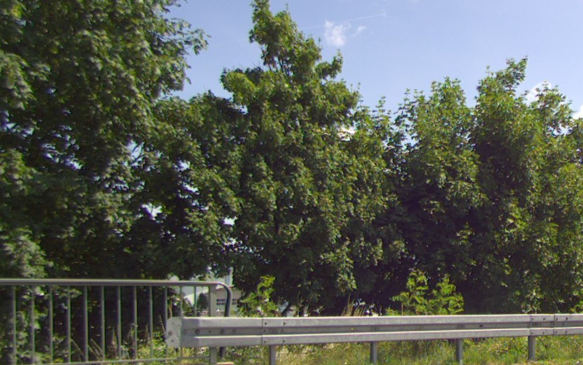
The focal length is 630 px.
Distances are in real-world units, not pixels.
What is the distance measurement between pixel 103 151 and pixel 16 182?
5.80 ft

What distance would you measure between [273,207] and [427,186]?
3.28 metres

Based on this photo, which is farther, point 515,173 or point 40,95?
point 515,173

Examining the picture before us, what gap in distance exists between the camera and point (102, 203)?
9491 mm

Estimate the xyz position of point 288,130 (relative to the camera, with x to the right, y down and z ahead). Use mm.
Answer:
(-14, -736, 9784)

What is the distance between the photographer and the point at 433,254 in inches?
425

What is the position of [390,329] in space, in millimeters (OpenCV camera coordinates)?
(1225, 1761, 7751)

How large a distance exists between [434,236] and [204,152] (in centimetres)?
422

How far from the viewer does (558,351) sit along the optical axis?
8.74 metres

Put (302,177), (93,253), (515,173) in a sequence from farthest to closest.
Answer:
(93,253) > (515,173) > (302,177)

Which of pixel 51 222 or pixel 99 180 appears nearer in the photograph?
pixel 51 222

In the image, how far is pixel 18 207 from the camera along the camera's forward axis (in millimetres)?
9199

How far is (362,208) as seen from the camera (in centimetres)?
1008

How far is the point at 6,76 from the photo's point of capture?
8.80 m

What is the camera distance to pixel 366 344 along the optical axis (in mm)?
8042

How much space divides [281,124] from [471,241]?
12.9 feet

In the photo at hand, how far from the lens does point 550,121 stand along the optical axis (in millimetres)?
11835

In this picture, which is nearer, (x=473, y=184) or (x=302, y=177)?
(x=302, y=177)

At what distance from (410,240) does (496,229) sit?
5.26 ft

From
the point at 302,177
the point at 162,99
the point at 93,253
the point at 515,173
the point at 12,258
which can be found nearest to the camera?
the point at 12,258

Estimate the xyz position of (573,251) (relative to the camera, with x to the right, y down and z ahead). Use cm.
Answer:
(522, 118, 1105)

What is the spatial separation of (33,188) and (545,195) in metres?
8.34

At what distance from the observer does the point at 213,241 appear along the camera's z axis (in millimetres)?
9313
